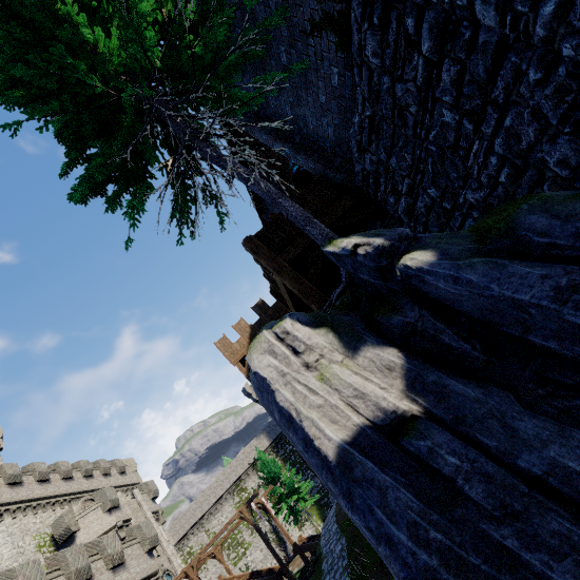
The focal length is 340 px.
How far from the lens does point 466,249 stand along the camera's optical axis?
307 cm

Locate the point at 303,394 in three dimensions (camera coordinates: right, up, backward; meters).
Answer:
(0.14, -1.14, -3.73)

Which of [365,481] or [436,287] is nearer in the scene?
[365,481]

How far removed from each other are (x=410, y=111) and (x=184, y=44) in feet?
13.3

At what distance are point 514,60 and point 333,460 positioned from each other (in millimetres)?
4307

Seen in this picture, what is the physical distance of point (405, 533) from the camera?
8.27 feet

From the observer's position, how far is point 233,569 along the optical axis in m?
50.8

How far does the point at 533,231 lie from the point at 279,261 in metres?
5.71

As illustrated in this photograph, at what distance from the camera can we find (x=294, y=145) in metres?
9.39

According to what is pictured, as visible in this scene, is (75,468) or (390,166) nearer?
(390,166)

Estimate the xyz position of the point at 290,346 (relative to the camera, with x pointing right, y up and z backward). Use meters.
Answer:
(0.00, -0.72, -4.38)

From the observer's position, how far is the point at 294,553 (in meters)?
28.4

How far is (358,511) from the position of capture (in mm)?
2848

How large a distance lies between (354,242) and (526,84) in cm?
232

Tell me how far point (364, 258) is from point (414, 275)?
74cm

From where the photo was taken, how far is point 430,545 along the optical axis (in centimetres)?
242

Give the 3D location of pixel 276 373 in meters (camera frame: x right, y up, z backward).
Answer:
(-0.16, -1.00, -4.06)

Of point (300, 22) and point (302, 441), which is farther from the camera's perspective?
point (300, 22)

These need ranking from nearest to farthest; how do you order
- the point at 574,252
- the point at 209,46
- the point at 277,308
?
the point at 574,252 → the point at 209,46 → the point at 277,308

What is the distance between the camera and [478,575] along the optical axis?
226 centimetres

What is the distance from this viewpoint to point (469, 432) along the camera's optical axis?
114 inches

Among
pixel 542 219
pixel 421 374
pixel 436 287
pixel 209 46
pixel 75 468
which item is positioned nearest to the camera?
pixel 542 219

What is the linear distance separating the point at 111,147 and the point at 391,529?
7.77 meters
